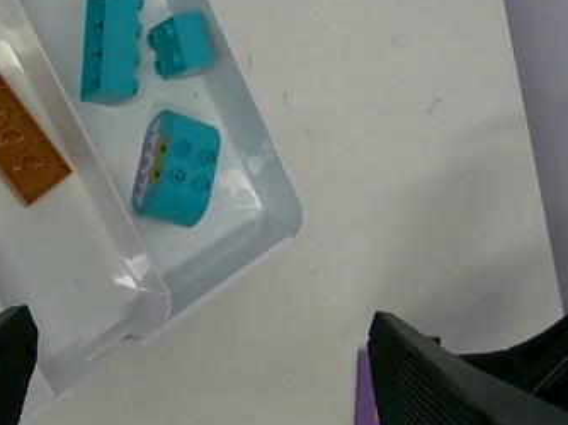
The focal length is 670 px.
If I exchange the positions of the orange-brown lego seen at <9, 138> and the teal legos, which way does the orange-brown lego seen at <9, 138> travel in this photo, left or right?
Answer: right
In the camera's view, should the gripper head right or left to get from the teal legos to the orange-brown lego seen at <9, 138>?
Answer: left
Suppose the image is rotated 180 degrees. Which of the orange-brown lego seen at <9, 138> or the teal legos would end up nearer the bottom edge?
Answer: the teal legos
